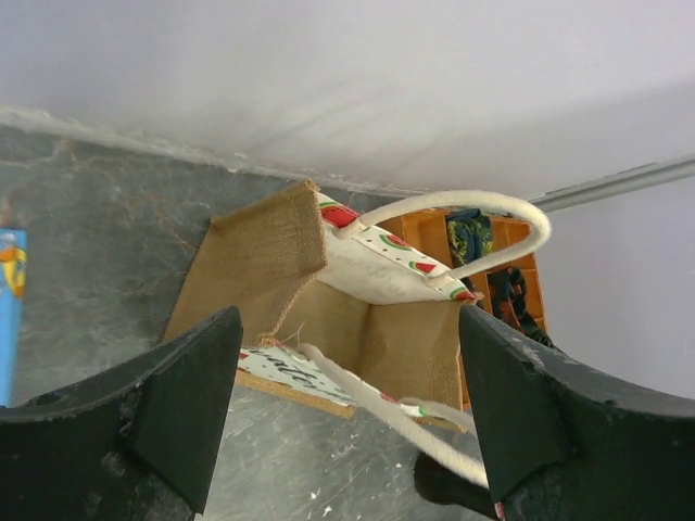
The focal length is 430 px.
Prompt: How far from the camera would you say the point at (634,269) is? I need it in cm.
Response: Estimated at 70.6 cm.

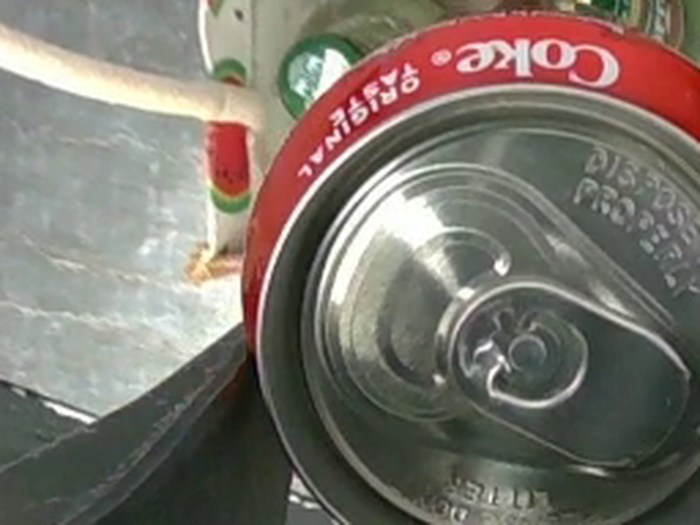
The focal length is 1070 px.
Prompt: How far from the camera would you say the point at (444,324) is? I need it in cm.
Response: Estimated at 11.8 cm.

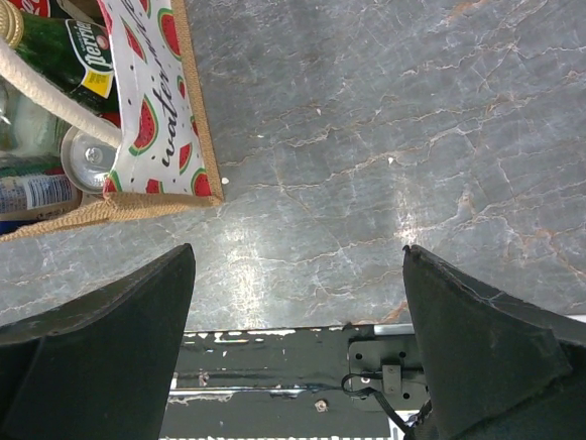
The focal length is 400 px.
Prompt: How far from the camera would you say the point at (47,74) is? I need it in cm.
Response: Estimated at 25.1 cm.

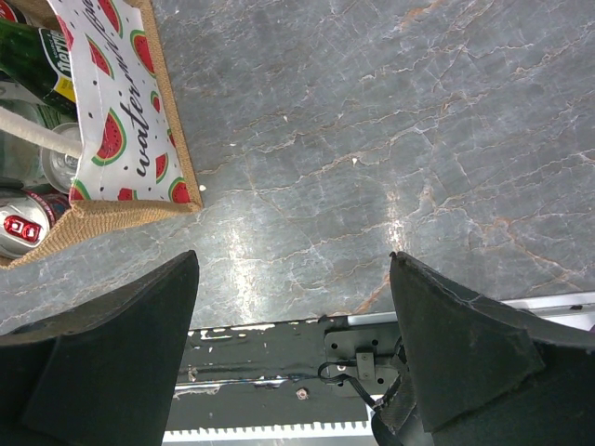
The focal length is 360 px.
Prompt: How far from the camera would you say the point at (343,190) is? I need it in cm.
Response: Estimated at 35.4 cm.

